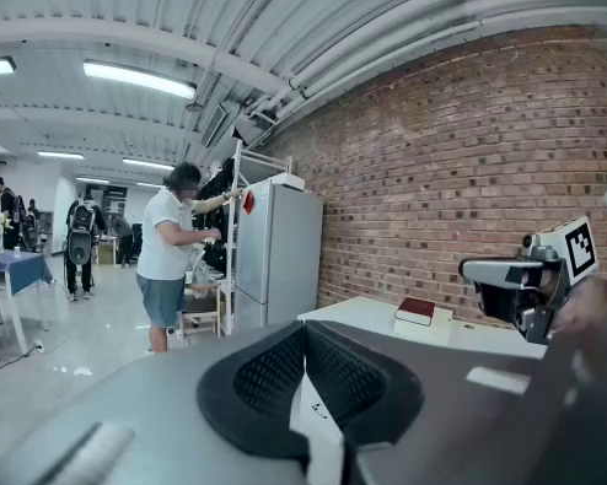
Prompt: Need to know the nearer one: the point at [279, 284] or the desk at [371, 314].
Response: The desk at [371, 314]

Prompt: Based on this photo, what's the distance between the point at [204, 321] and the desk at [371, 314]?
Response: 1.96 m

Prompt: Estimate the camera's range to the point at [340, 87].
Response: 1.43 m

Prompt: Tell me how far into the scene the point at [382, 106] sits, measured from the camera.
Response: 1.18 m

Prompt: distance from camera to the point at [379, 246]?
Response: 1.24 m

Prompt: Do you think the point at [230, 123] or the point at [277, 251] is closer to the camera?
Response: The point at [277, 251]

Prompt: how far is it the point at [382, 106] to the point at [230, 123]
Response: 2.04 m

